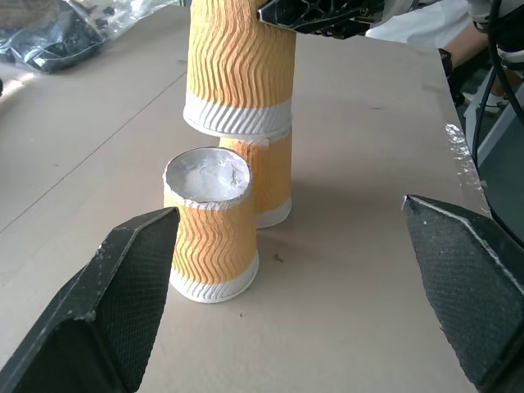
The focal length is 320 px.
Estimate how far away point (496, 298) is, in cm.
6.3
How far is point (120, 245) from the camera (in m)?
0.07
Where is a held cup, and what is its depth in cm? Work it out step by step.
Location: (238, 73)
Edge pixels: (188, 65), (293, 71)
Apparent span = √((293 − 188)² + (71 − 65)²) = 105 px
True span ≈ 6.4 cm
Depth = focal length × true span ÷ apparent span = 320 × 6.4 ÷ 105 = 19.5 cm
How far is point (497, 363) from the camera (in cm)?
6.2
